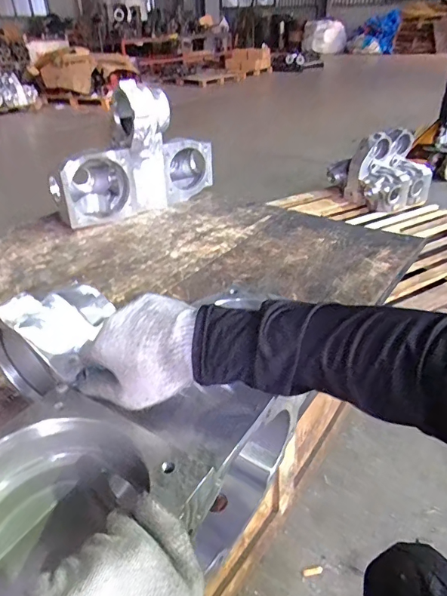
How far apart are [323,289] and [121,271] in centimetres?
42.8

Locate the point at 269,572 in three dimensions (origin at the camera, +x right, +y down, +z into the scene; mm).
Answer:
(91, 550, 869)

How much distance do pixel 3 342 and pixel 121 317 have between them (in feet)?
0.703

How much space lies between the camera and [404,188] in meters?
2.263

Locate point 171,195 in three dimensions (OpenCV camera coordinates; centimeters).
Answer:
(-15.4, -30.0, 127.8)

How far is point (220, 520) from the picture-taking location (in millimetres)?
440

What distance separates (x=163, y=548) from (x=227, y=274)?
674 millimetres

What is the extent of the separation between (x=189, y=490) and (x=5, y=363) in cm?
30.8

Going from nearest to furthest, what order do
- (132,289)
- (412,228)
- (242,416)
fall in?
(242,416), (132,289), (412,228)

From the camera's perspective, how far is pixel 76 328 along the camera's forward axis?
1.508ft

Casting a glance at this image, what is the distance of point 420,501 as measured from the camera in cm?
100.4

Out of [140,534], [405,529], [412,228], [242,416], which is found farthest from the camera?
[412,228]

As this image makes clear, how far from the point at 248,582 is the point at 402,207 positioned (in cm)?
195.4

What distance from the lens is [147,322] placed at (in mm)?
378

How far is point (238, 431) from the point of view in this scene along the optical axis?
0.380 m

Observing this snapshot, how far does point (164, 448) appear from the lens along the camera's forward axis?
0.355m

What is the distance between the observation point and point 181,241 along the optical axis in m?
1.064

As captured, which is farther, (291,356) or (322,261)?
(322,261)

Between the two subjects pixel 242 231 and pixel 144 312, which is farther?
pixel 242 231

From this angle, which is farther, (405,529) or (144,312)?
(405,529)

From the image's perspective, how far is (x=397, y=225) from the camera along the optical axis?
203.4 centimetres

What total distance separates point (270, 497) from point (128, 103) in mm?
958

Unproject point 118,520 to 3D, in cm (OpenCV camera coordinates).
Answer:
(-6.9, 14.6, 28.6)
